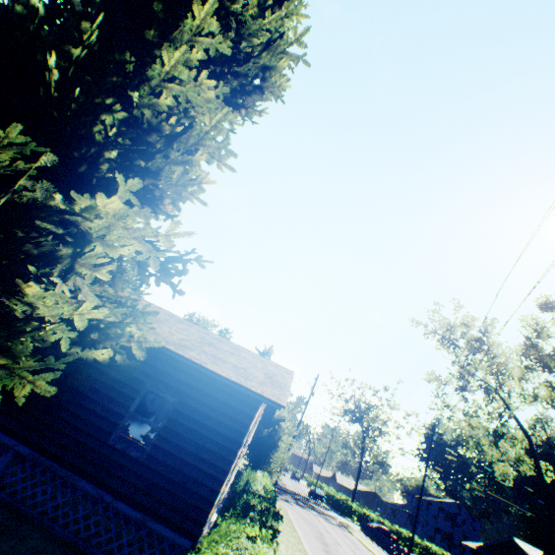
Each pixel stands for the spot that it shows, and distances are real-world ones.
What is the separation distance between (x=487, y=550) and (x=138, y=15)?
5230 centimetres

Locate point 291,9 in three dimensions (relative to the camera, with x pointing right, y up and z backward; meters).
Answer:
(0.56, 10.18, -11.93)

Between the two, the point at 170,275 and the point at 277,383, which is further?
the point at 277,383

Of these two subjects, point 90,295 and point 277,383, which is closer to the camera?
point 90,295

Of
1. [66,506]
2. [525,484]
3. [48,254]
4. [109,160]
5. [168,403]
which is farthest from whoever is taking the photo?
[525,484]

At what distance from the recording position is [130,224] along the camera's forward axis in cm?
647

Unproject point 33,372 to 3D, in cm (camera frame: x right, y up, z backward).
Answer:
(-505, -198, -674)

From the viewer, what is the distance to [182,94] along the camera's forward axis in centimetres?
728

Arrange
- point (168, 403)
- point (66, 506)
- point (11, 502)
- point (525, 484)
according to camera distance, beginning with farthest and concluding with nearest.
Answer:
point (525, 484) > point (168, 403) > point (66, 506) > point (11, 502)

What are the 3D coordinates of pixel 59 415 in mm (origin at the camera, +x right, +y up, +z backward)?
(-5660, -3607, -8421)

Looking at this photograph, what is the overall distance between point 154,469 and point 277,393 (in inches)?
140

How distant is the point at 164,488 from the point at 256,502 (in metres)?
4.20

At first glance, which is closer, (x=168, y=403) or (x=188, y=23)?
(x=188, y=23)

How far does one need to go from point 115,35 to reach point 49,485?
11.1m

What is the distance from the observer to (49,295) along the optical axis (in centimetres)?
560

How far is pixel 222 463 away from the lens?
26.6ft

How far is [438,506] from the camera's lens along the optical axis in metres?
61.7

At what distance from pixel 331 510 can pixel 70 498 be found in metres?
54.3

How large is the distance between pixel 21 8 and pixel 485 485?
10593 cm

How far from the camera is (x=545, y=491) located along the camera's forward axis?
20.4 meters

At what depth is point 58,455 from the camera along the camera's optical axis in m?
8.02

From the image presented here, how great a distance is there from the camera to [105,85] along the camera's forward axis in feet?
22.2

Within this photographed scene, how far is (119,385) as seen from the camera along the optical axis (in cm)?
884
